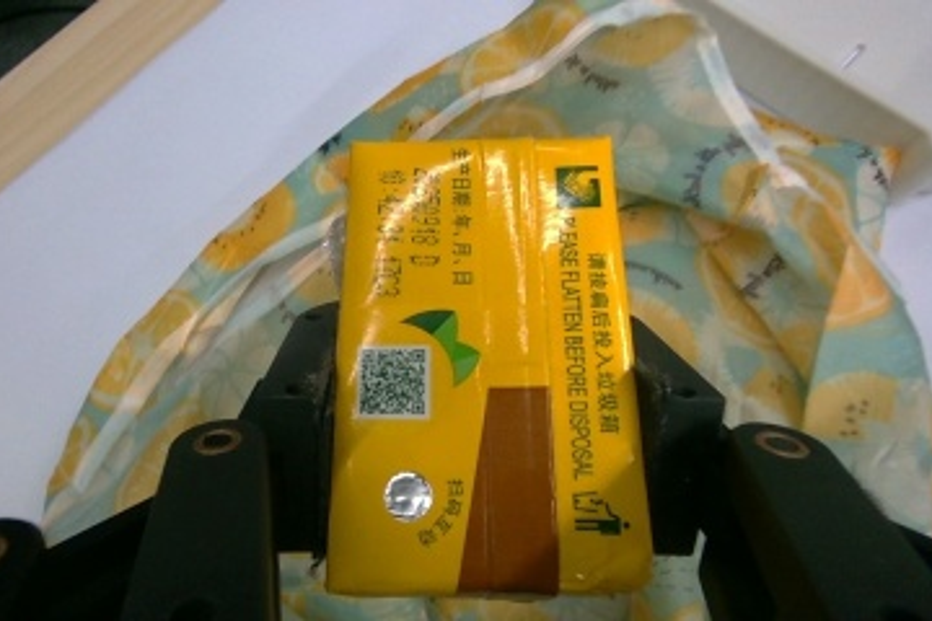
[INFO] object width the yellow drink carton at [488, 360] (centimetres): 4
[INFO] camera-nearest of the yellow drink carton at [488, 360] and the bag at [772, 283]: yellow drink carton
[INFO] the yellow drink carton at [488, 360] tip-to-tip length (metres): 0.07
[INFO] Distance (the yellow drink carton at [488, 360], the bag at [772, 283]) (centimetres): 16
